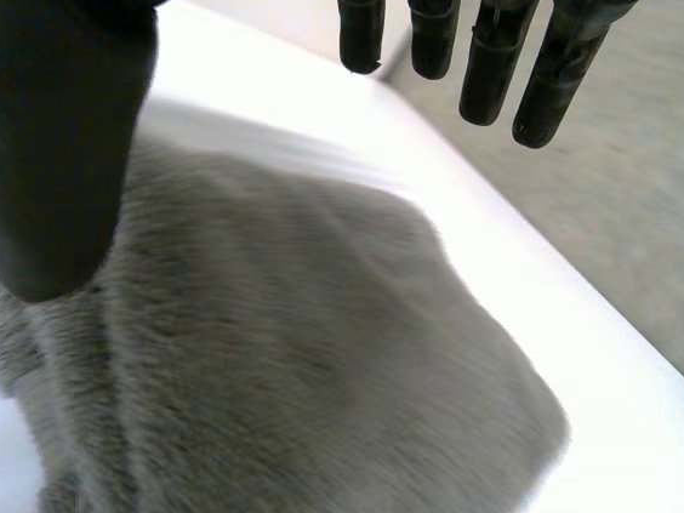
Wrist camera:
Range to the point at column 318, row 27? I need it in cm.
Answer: Roughly 73.4 cm.
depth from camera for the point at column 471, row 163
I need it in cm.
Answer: Roughly 74.2 cm.
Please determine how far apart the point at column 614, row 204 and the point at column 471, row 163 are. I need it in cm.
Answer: Roughly 22.0 cm.
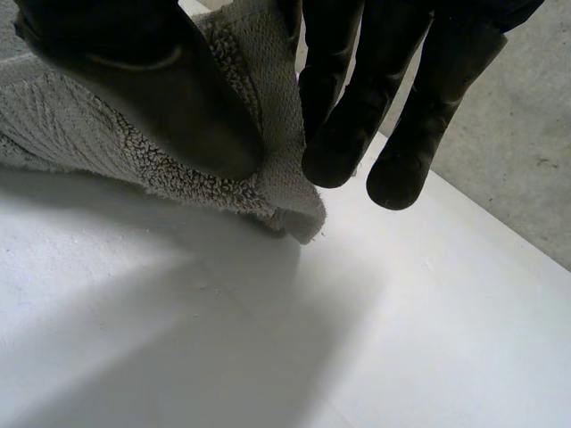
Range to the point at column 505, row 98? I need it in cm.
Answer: Roughly 53.5 cm.
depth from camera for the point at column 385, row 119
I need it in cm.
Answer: Roughly 63.5 cm.
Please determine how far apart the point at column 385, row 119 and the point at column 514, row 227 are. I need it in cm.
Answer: Roughly 27.7 cm.
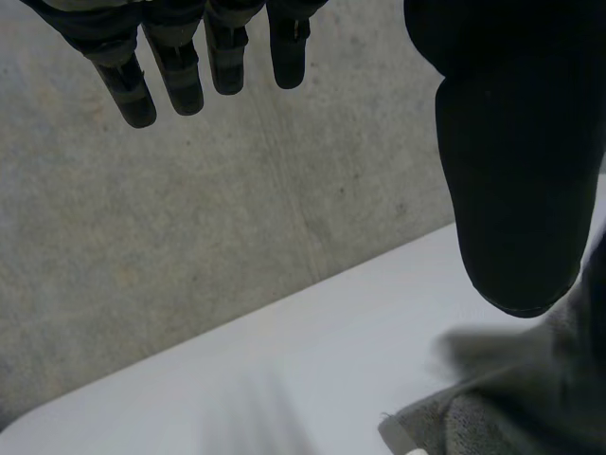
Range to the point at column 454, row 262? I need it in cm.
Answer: Roughly 64.2 cm.
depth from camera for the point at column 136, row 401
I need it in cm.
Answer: Roughly 53.2 cm.
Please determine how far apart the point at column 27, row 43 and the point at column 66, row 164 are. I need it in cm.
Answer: Roughly 17.2 cm.
